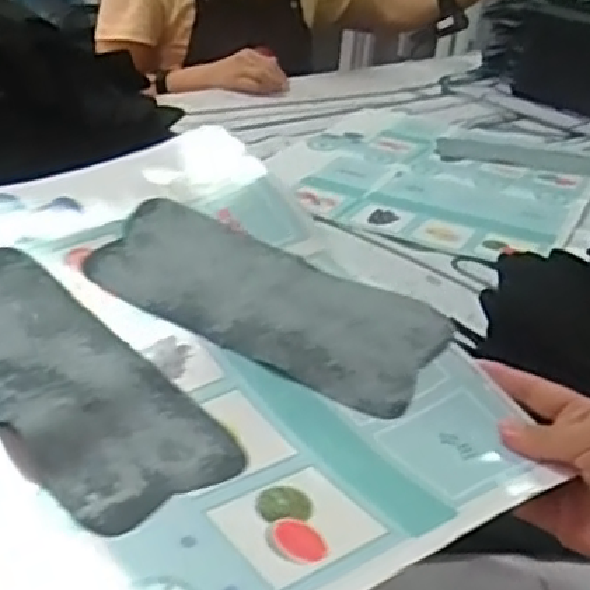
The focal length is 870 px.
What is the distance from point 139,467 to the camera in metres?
0.448

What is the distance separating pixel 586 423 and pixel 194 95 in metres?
1.119

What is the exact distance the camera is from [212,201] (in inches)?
25.38

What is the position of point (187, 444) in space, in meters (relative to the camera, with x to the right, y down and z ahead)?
(-0.058, 0.080, 0.465)

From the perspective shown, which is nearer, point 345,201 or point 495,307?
point 495,307

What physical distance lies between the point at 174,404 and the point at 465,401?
170mm

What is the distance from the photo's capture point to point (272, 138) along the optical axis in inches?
50.03

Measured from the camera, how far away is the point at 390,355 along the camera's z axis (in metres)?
0.536

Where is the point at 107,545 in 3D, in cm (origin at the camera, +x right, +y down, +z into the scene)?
(-8.7, 11.6, 40.2)

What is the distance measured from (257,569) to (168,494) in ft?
0.214

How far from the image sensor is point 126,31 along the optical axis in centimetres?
160.2

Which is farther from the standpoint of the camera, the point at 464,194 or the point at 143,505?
the point at 464,194

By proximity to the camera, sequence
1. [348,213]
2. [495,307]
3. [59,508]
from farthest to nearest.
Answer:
[348,213] → [495,307] → [59,508]

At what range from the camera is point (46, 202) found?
1.986 ft

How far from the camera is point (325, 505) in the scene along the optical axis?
438mm

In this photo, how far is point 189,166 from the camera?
67.0 centimetres

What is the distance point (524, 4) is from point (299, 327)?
1.298 m

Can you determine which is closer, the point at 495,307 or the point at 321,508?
the point at 321,508

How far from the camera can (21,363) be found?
19.63 inches

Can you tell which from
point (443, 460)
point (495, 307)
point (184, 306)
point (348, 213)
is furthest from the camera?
point (348, 213)

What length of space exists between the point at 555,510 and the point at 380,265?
48.0cm

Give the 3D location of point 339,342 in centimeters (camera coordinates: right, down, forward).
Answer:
(2.8, 3.0, 54.3)

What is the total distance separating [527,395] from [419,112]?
3.436 ft
